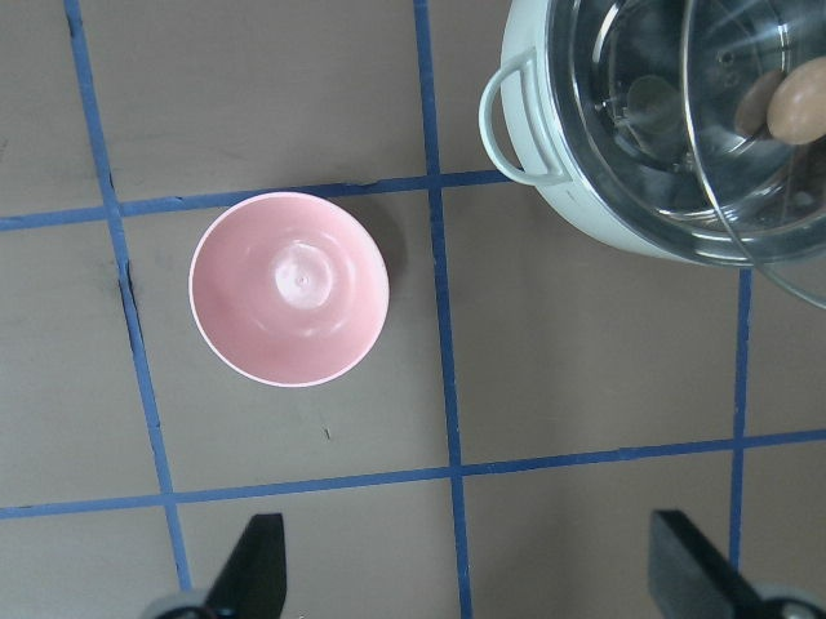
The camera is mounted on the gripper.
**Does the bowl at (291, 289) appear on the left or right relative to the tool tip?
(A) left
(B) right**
A

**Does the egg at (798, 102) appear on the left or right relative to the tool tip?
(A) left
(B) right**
B

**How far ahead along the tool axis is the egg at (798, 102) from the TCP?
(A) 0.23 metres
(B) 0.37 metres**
A

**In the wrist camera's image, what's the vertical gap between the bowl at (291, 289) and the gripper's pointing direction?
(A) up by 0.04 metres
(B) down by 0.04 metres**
A

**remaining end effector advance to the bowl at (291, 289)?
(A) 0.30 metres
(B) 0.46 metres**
A

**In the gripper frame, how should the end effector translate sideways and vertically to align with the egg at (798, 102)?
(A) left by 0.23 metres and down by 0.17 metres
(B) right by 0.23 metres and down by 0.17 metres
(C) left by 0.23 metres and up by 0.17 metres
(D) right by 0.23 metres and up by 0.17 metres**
D

